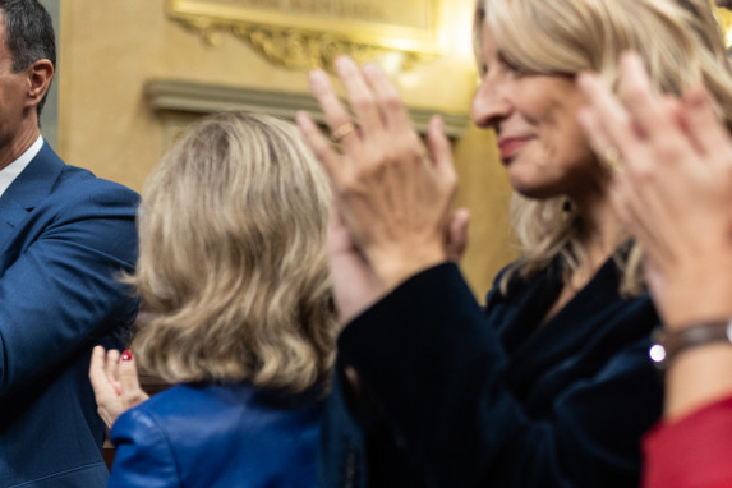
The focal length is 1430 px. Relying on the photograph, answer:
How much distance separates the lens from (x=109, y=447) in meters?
3.56

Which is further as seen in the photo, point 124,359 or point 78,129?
point 78,129

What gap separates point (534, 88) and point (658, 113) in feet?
1.12

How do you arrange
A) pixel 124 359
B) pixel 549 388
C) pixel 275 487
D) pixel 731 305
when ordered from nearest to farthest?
pixel 731 305 → pixel 549 388 → pixel 275 487 → pixel 124 359

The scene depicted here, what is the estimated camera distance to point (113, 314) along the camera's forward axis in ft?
6.82

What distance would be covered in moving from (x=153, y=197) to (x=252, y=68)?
6800mm

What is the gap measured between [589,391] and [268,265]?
58 centimetres

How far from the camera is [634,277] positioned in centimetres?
116

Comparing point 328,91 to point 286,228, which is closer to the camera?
point 328,91

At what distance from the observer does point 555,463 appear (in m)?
1.05

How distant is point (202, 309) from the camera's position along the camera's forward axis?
1.54m

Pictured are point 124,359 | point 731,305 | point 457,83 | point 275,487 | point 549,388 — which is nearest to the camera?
point 731,305

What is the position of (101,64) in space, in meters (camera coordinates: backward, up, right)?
(-7.83, 0.98, -1.45)

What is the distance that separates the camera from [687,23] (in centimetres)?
124

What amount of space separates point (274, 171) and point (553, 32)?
0.46m

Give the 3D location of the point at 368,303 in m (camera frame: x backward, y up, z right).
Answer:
(-1.13, -0.05, 0.00)

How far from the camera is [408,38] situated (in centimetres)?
895

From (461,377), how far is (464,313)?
0.17ft

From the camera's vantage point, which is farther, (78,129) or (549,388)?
(78,129)

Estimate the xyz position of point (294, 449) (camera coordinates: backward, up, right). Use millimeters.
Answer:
(-1513, -218, -76)

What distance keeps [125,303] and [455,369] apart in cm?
111

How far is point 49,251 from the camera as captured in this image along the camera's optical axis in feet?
6.66

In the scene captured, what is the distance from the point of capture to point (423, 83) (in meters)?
9.01
